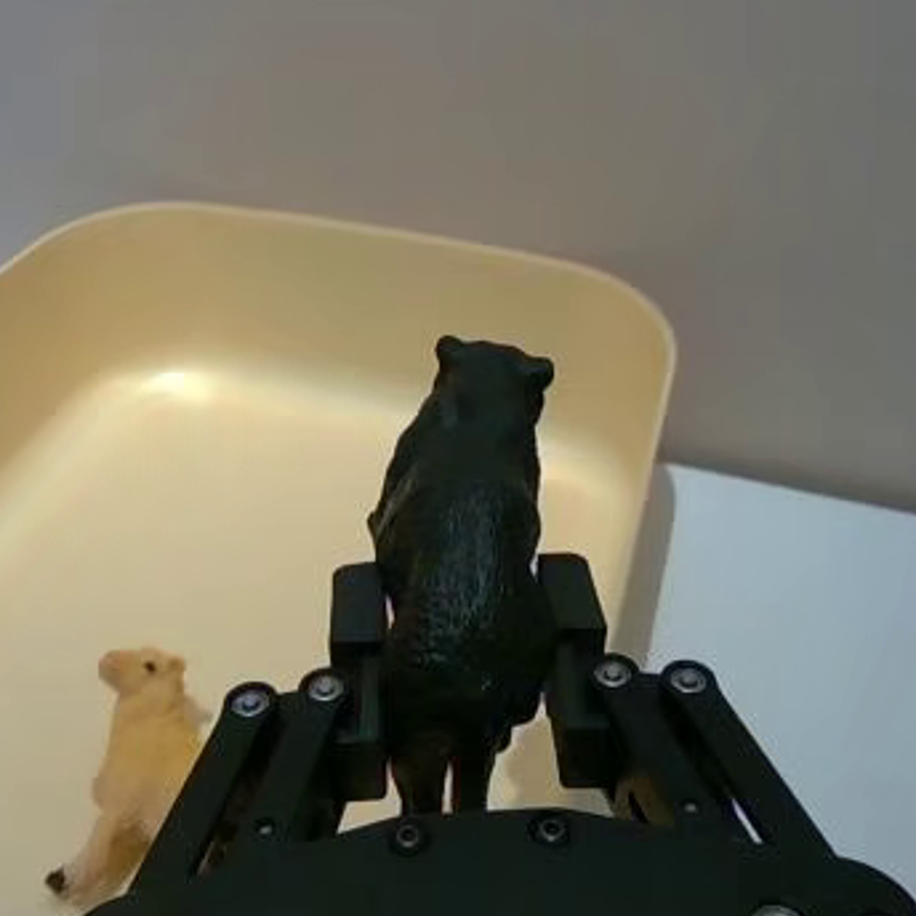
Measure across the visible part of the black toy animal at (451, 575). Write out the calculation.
Actual span ≈ 2.4 cm
Edges: (379, 575), (533, 575)
Apparent span = 533 - 379 = 154 px
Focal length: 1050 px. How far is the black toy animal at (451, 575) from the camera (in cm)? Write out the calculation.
Depth = focal length * actual span / apparent span = 1050 * 2.4 / 154 = 16.4 cm
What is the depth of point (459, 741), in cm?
15.1
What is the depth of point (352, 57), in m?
0.353
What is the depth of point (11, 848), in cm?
30.2
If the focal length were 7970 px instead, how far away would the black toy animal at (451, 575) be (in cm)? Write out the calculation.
Depth = focal length * actual span / apparent span = 7970 * 2.4 / 154 = 124.2 cm
